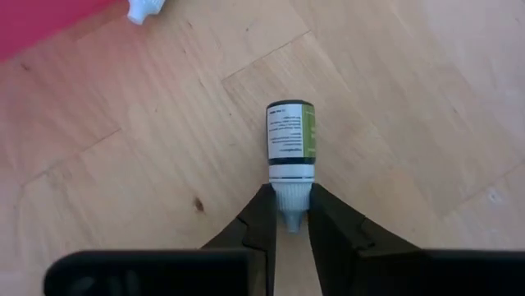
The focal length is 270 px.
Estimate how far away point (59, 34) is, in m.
0.121
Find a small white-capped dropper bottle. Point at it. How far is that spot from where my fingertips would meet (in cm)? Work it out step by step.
Where the fingertips would meet: pixel (289, 194), depth ≈ 10.9 cm
Small white-capped dropper bottle: pixel (290, 113), depth ≈ 9.9 cm
Forward = object depth - fingertip depth = 9.9 - 10.9 = -1.0 cm
Right of the fingertips ≈ -0.1 cm
Down from the fingertips ≈ -3.2 cm
Straight-line distance = √(forward² + right² + down²) = √((-1.0)² + (-0.1)² + (-3.2)²) = 3.4 cm
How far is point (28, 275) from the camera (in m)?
0.109
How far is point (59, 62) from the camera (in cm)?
12.0
